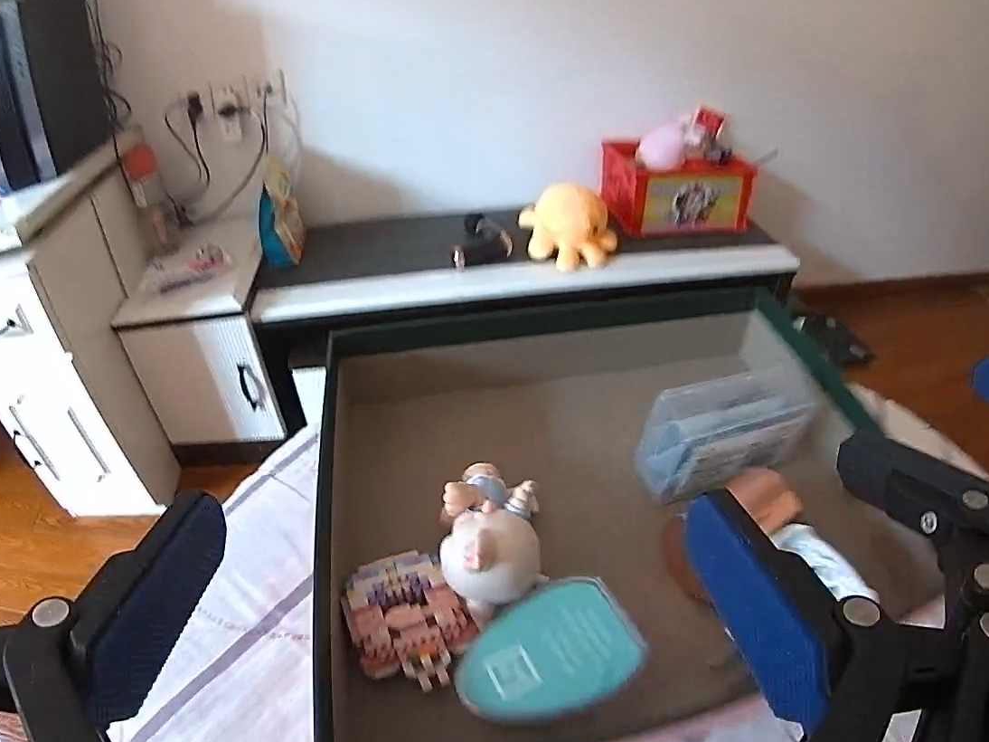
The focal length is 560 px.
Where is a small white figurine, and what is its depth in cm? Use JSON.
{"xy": [491, 551], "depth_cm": 19.9}
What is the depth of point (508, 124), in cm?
123.5
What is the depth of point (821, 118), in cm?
127.4
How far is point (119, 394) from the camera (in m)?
0.991
